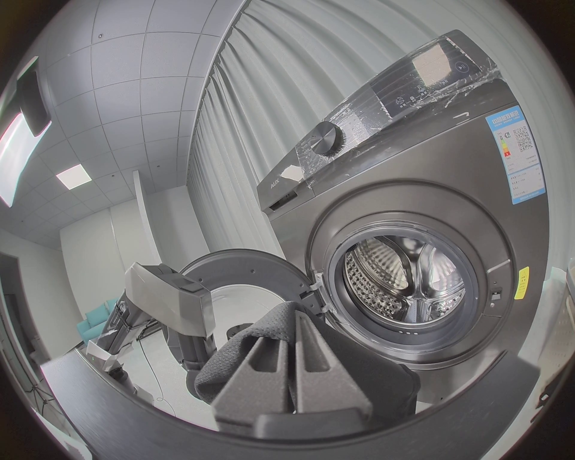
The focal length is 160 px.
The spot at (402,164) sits 178 millimetres from the camera.
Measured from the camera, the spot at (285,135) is 956 millimetres away.
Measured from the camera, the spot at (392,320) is 348 millimetres away.
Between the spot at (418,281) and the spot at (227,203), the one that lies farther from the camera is the spot at (227,203).
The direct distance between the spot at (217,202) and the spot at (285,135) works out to 1668 millimetres.
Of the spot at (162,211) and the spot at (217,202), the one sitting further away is the spot at (162,211).
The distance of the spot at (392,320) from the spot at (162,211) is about 4718 millimetres.
